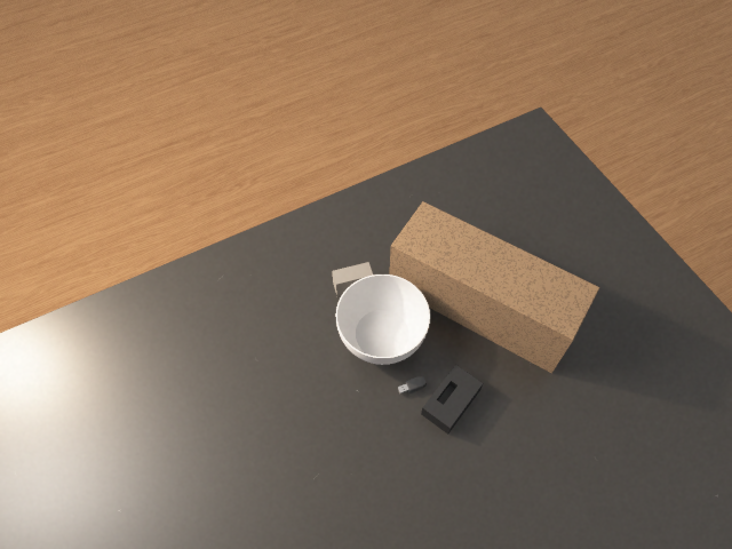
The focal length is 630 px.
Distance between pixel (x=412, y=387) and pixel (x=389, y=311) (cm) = 11.2
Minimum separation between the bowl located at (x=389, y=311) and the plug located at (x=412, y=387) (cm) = 2.6
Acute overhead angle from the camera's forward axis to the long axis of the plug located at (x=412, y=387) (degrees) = 69
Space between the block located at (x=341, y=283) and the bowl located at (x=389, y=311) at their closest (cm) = 1.6
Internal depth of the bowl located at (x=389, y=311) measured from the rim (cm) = 5.4
